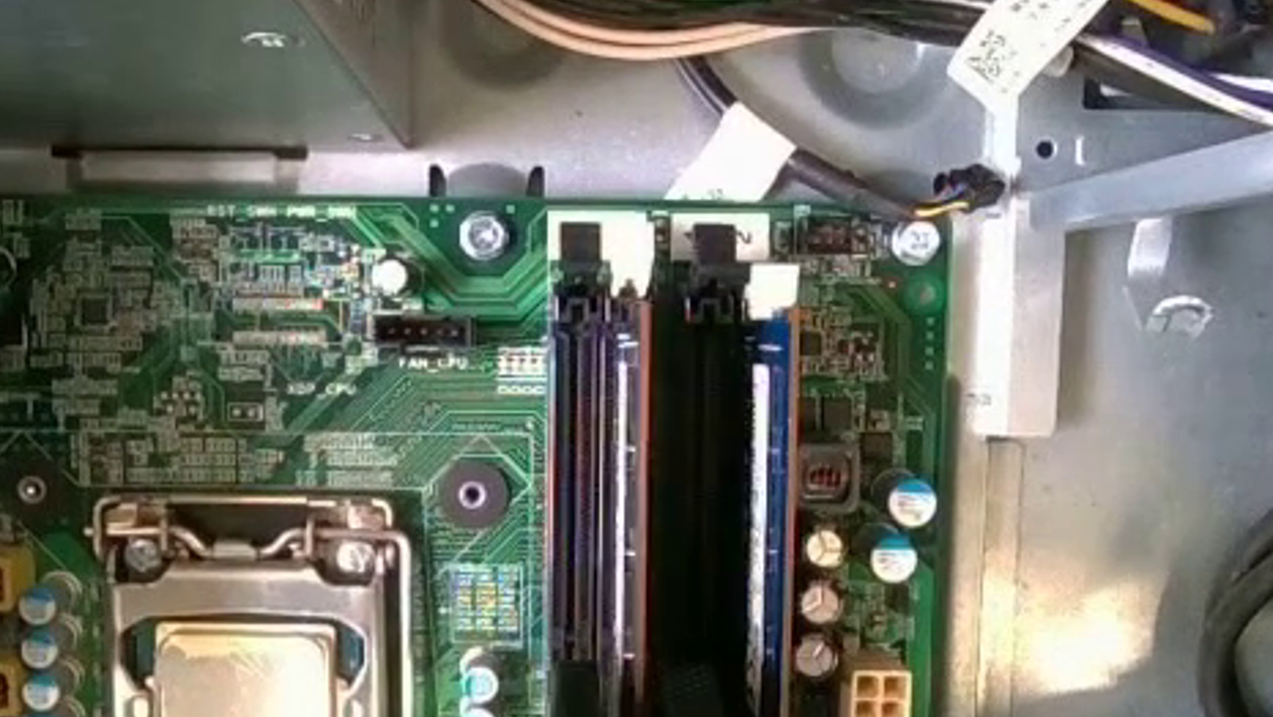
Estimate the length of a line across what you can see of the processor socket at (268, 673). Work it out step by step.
Real size ≈ 5.0 cm
Edges: (112, 684), (407, 664)
Size in the image = √((407 - 112)² + (684 - 664)²) = 296 px
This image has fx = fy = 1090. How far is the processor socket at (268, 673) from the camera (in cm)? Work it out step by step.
Depth = focal length · real size / size in the image = 1090 · 5.0 / 296 = 18.4 cm
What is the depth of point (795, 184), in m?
0.183
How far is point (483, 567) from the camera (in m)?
0.184
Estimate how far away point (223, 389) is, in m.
0.181
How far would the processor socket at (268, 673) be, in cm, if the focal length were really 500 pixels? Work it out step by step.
Depth = focal length · real size / size in the image = 500 · 5.0 / 296 = 8.4 cm
